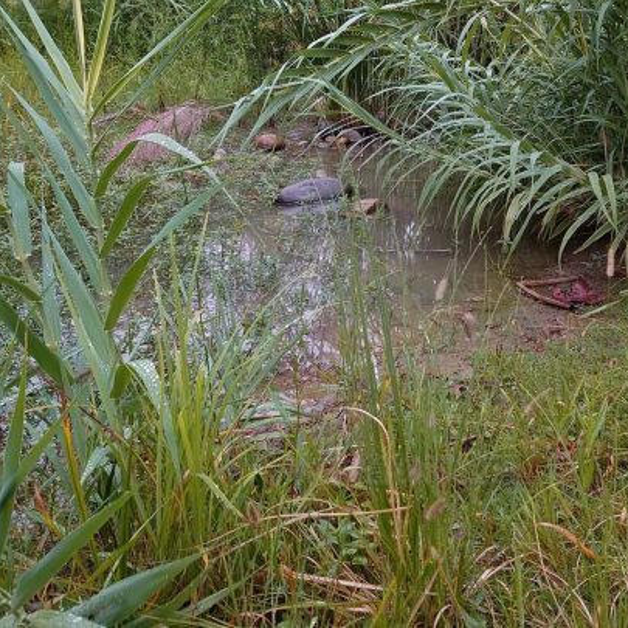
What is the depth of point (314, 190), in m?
4.11
